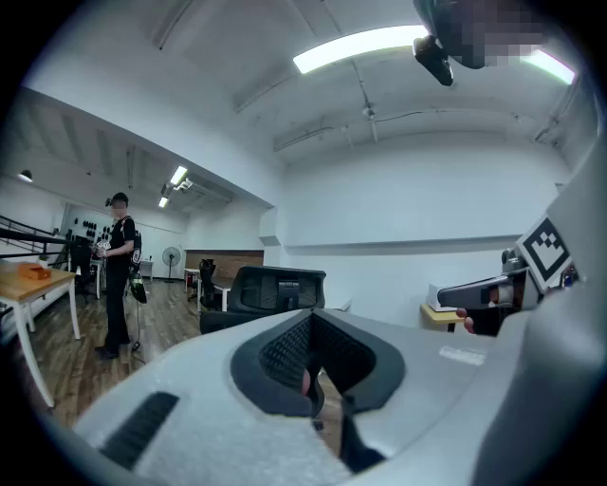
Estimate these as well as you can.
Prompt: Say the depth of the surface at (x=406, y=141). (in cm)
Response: Roughly 160.6 centimetres.

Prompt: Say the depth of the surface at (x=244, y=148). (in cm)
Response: The depth is 179.1 centimetres.

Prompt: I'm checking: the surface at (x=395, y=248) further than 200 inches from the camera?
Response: Nope.

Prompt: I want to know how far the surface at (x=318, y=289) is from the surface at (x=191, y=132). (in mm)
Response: roughly 2076 millimetres

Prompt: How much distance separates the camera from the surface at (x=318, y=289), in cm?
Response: That's 50.0 centimetres.

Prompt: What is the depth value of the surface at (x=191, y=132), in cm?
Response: I'd estimate 113.9 centimetres.

